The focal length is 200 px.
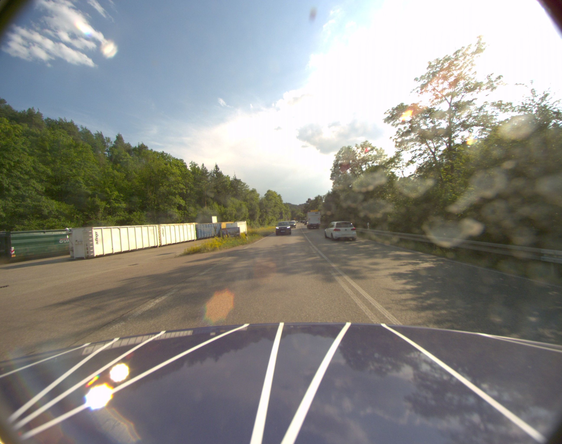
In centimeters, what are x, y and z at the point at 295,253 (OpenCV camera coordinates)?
(70, 150, 1008)

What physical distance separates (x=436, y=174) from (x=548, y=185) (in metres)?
11.3

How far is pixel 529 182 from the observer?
20.2 ft

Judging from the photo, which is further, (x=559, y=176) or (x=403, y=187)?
(x=403, y=187)

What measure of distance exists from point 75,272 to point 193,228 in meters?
17.3

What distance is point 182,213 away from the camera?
44.5 meters

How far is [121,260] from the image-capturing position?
1460cm

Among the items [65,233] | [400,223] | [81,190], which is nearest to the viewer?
[400,223]

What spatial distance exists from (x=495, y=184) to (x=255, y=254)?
9.51 metres

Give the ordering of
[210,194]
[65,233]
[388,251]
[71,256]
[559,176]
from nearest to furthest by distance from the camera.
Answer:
[559,176], [388,251], [71,256], [65,233], [210,194]

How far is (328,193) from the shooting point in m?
40.5

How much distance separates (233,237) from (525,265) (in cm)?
1765

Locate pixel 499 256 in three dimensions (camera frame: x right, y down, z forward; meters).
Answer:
(6.66, 1.00, 6.06)

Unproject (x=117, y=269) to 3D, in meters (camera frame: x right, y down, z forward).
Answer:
(-9.57, 2.63, 11.49)

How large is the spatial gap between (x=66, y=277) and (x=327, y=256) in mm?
13376

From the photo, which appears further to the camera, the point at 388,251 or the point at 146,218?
the point at 146,218

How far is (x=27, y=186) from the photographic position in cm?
2609

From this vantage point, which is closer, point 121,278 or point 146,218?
point 121,278

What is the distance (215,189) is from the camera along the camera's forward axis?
5360cm

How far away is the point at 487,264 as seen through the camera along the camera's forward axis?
7782mm

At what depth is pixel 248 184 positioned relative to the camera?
71.1m

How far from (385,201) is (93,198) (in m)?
43.6

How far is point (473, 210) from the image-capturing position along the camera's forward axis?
7.22 meters
